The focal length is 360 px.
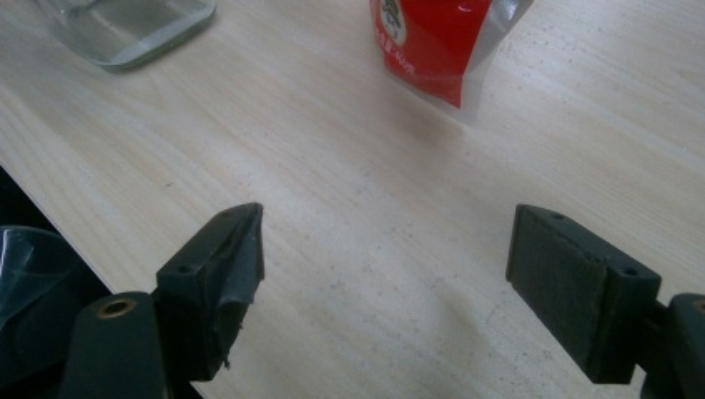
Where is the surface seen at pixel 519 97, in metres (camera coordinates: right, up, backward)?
(0.083, 0.051, -0.179)

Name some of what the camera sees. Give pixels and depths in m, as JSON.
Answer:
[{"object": "pouch", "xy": [433, 40], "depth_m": 0.135}]

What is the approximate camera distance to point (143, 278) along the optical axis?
0.13m

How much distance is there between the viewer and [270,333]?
12.2 centimetres

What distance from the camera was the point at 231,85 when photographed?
0.582 ft

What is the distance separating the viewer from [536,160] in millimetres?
160

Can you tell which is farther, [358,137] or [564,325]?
[358,137]

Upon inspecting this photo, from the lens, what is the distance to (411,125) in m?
0.17

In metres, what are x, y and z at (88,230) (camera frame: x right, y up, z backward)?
(-0.101, -0.012, -0.138)

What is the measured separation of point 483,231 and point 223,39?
0.541ft

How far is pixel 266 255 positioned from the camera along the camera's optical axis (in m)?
0.14

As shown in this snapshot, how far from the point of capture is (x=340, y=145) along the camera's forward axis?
0.16m

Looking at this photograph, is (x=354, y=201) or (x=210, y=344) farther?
(x=354, y=201)

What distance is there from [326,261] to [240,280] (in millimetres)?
58

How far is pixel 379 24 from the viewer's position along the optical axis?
0.16 metres

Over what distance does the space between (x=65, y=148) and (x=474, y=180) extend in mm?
178

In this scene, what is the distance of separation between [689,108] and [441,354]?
0.18 m
